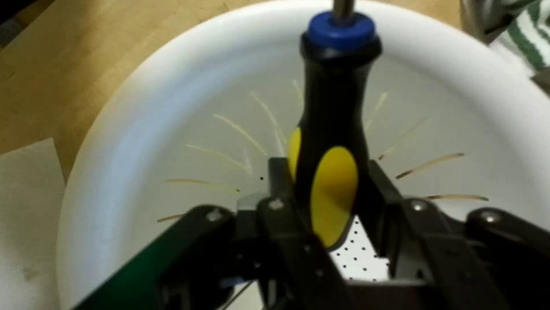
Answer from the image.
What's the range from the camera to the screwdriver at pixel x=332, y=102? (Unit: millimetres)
~135 mm

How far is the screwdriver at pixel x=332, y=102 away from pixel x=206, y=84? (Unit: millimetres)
~110 mm

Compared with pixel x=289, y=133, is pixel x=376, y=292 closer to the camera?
yes

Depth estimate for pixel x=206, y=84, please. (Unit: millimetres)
~227 mm

